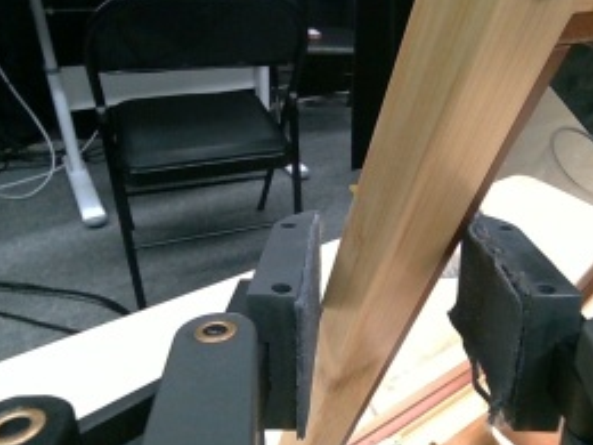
How far is it from the spot at (322, 76) over to the spot at (222, 149)? (Unit: cm) 157 cm
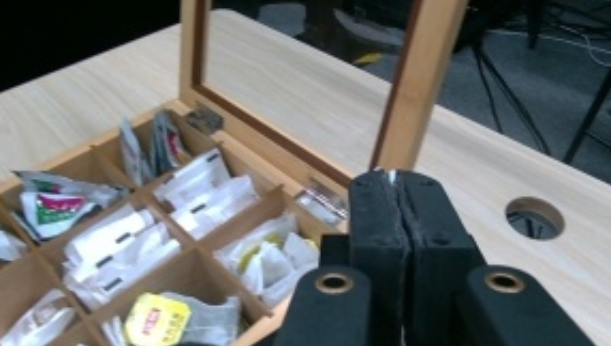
How far is it from the spot at (417, 22) over to the spot at (312, 120)? (Unit: cm) 11 cm
